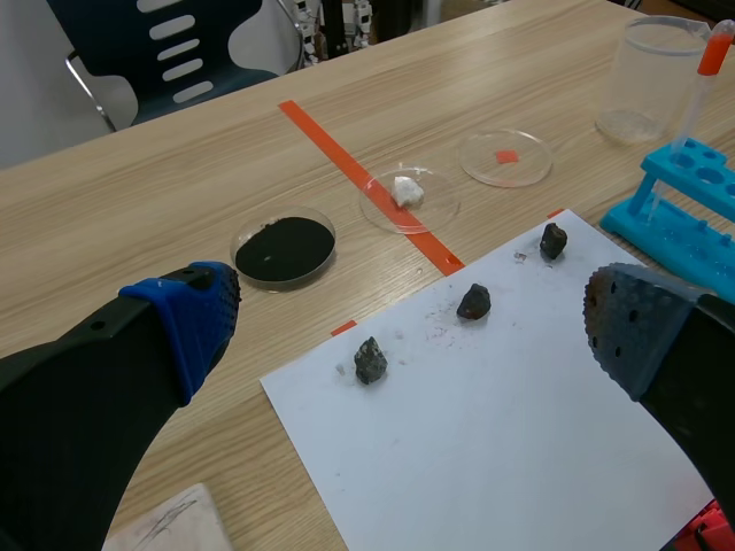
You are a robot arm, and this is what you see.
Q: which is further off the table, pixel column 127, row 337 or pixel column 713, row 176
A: It's pixel column 127, row 337.
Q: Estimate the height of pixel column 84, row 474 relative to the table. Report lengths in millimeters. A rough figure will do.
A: Its height is 209 millimeters.
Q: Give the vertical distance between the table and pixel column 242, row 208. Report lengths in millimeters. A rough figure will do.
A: It's 0 millimeters up.
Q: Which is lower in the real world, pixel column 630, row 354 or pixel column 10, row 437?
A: Pixel column 630, row 354 is lower.
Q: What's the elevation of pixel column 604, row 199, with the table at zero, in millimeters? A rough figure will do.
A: It's 0 millimeters up.
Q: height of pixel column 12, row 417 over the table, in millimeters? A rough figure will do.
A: Its height is 226 millimeters.
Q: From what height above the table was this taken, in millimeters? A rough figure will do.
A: It's 278 millimeters up.
